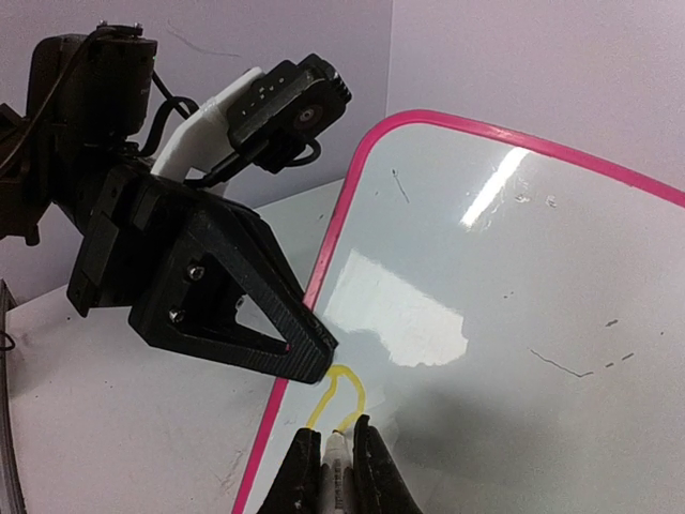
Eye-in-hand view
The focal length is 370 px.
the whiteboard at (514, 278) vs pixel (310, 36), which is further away pixel (310, 36)
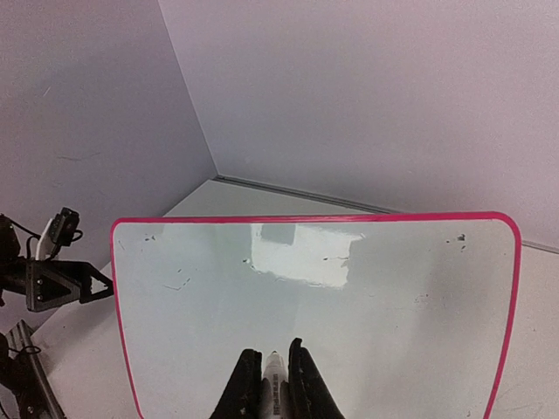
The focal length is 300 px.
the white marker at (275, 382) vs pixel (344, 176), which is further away pixel (344, 176)
